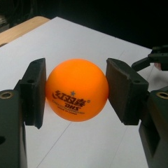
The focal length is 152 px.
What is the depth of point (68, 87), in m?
0.10
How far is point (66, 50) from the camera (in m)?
0.46
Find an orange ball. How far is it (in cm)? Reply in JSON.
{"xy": [77, 90], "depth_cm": 9.8}
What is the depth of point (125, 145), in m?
0.26
